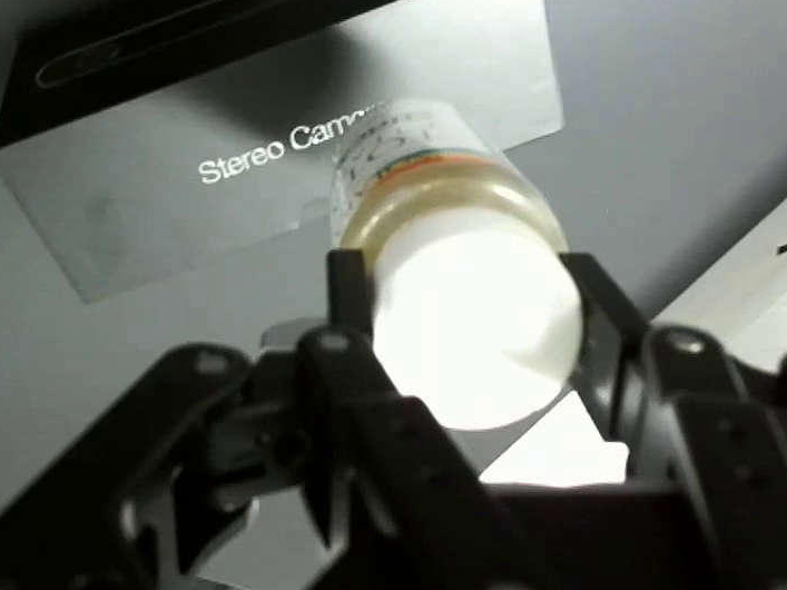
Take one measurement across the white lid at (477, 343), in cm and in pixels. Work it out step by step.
Real span: about 4.2 cm
Endpoints: (476, 207), (479, 428)
Span in pixels = sqrt((479 - 476)^2 + (428 - 207)^2) = 221 px
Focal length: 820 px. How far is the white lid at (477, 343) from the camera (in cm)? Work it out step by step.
Distance = focal length * real span / span in pixels = 820 * 4.2 / 221 = 15.6 cm
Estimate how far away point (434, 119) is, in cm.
22.3
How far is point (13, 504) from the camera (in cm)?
9.0
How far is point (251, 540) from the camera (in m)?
0.591
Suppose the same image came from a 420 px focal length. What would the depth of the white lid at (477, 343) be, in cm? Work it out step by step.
Distance = focal length * real span / span in pixels = 420 * 4.2 / 221 = 8.0 cm
